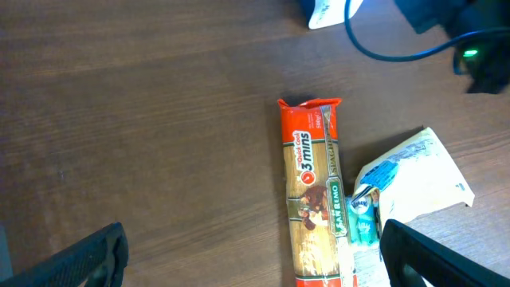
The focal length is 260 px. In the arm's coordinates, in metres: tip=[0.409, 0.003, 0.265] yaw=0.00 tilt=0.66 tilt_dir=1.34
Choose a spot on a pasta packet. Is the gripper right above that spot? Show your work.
Pasta packet: at (315, 199)
Where the gripper would land: (221, 203)
Error right in the image ≈ 0.126 m
Error up in the image ≈ 0.006 m
Image right, in the arm's axes = (cos(yaw), sin(yaw)) = (cos(0.00), sin(0.00)) = (1.000, 0.000)
Image up, in the arm's axes = (-sin(yaw), cos(yaw)) = (0.000, 1.000)
Move = error right · image right + error up · image up = 0.126 · (1.000, 0.000) + 0.006 · (0.000, 1.000) = (0.126, 0.006) m
New position = tip + move = (0.409, 0.003) + (0.126, 0.006) = (0.535, 0.009) m
Length of the move = √(0.126² + 0.006²) = 0.126 m
Lined up (within 0.02 m)? 0.126 ≥ 0.02, so no
